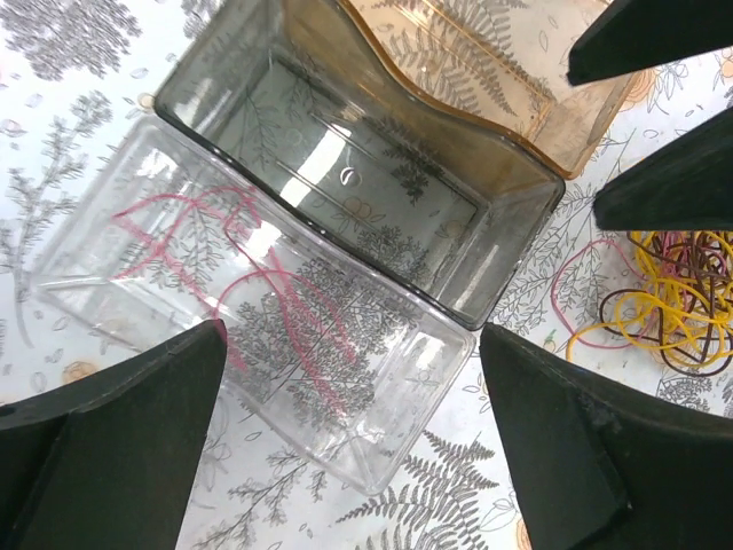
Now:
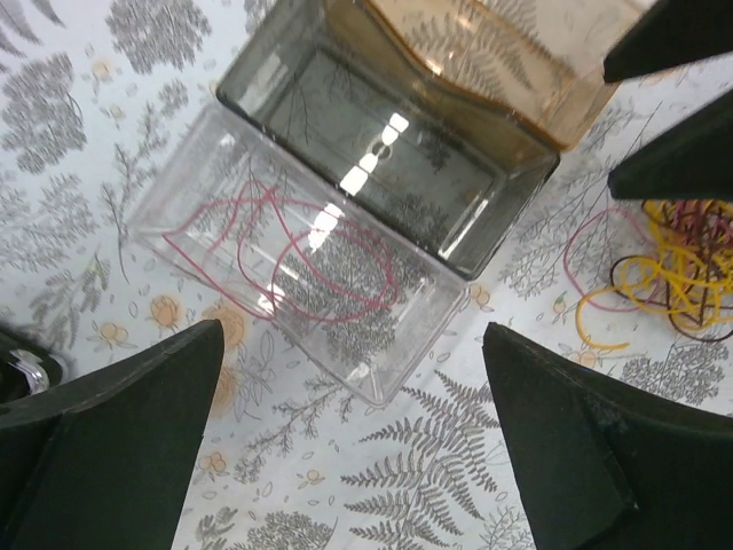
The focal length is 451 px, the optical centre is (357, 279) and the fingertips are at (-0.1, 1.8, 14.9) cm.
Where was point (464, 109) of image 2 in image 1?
[447, 129]
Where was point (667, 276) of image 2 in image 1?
[662, 309]
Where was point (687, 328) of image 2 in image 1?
[682, 363]
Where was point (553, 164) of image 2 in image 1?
[558, 193]
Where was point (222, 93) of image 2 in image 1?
[162, 105]
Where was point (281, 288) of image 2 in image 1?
[235, 343]
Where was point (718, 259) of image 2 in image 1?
[718, 292]
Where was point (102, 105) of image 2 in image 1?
out of view
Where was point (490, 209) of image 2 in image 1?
[478, 243]
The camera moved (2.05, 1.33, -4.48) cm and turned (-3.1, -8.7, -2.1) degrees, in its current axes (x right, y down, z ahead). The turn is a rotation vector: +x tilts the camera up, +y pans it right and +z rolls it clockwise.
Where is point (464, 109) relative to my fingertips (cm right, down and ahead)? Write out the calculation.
Same point in image 1: (447, 129)
Lens distortion: small
With the camera's turn undone = (447, 129) rotated by (3.1, 8.7, 2.1) degrees = (530, 99)
Disparity in x = 530 - 464 = 66 px
Pixels from centre = 530 - 357 = 173 px
Depth = (focal length * move right - pixels from centre * move ahead) / disparity = (451 * 2.05 - 173 * (-4.48)) / 66 = (924.55 - (-775.04)) / 66 = 1699.59 / 66 = 25.8 cm
Right of the camera = (x - centre x) * depth / focal length = (464 - 357) * 25.8 / 451 = 6.1 cm
Down from the camera = (y - centre y) * depth / focal length = (109 - 279) * 25.8 / 451 = -9.7 cm
Offset = (right, down, depth) - fingertips = (6.1, -9.7, 25.8) - (-0.1, 1.8, 14.9) = (6.2, -11.5, 10.9) cm
Between the fingers? no
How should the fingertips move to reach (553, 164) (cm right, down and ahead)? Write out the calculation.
Same point in image 1: (558, 193)
Lens distortion: small
With the camera's turn undone = (558, 193) rotated by (3.1, 8.7, 2.1) degrees = (654, 168)
Disparity in x = 654 - 553 = 101 px
Pixels from centre = 654 - 357 = 297 px
Depth = (focal length * move right - pixels from centre * move ahead) / disparity = (451 * 2.05 - 297 * (-4.48)) / 101 = (924.55 - (-1330.56)) / 101 = 2255.11 / 101 = 22.3 cm
Right of the camera = (x - centre x) * depth / focal length = (553 - 357) * 22.3 / 451 = 9.7 cm
Down from the camera = (y - centre y) * depth / focal length = (164 - 279) * 22.3 / 451 = -5.7 cm
Offset = (right, down, depth) - fingertips = (9.7, -5.7, 22.3) - (-0.1, 1.8, 14.9) = (9.8, -7.5, 7.4) cm
Between the fingers? no
